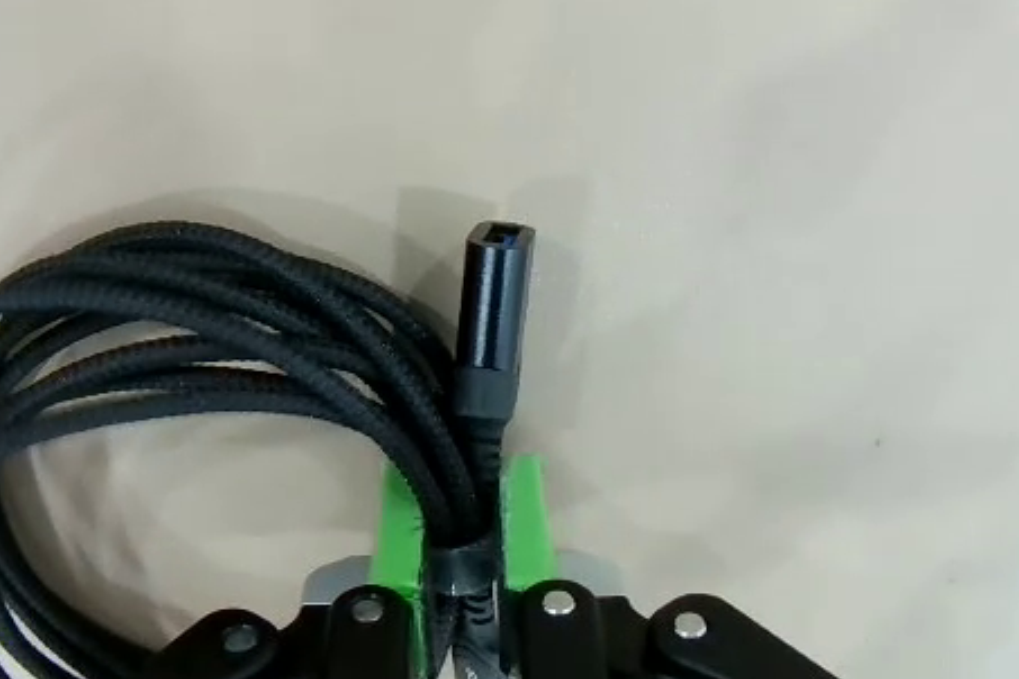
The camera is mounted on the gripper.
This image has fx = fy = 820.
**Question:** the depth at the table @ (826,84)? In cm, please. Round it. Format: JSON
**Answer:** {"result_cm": 15}

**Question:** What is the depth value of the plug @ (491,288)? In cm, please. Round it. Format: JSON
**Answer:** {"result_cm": 13}

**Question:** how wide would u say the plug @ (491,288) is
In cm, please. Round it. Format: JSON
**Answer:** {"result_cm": 1}

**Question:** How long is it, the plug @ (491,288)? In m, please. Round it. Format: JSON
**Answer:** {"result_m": 0.04}

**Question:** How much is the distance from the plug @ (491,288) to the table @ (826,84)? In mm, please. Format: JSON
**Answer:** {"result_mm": 81}

